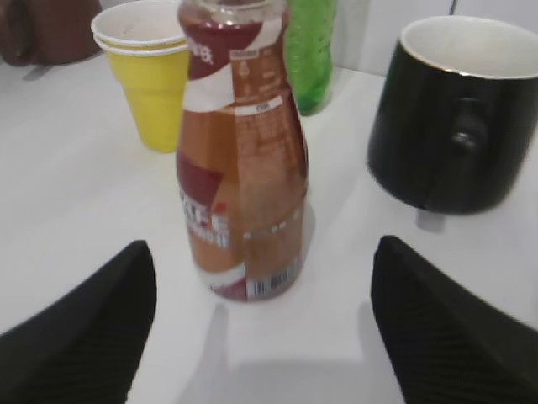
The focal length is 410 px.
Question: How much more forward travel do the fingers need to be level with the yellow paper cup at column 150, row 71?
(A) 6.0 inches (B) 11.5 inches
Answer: (A)

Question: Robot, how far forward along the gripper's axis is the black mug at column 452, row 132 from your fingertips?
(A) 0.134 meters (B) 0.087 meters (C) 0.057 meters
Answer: (B)

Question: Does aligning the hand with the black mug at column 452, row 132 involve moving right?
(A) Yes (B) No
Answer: (A)

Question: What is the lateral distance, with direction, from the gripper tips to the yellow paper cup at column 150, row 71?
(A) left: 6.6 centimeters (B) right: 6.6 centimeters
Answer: (A)

